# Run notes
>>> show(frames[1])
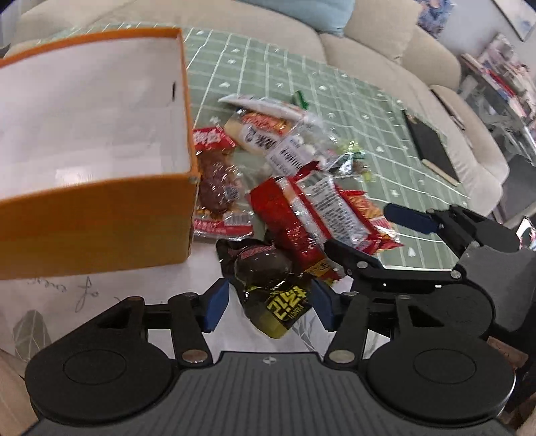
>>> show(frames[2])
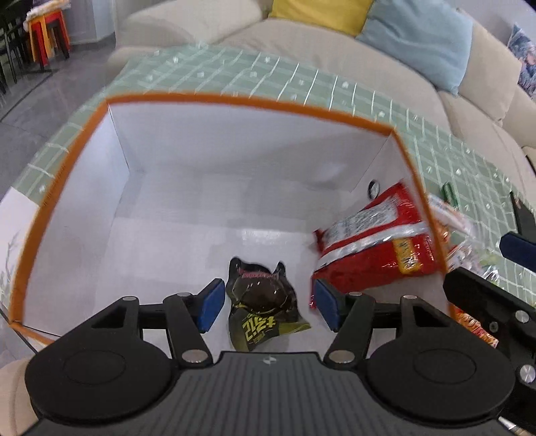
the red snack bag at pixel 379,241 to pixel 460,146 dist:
54.7 centimetres
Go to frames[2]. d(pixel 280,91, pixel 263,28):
42.5 centimetres
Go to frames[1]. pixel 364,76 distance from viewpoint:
58.6 centimetres
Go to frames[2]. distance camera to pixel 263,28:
61.5 centimetres
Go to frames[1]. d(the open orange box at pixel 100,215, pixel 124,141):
17.1 centimetres
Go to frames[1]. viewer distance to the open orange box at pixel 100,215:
10.8 centimetres
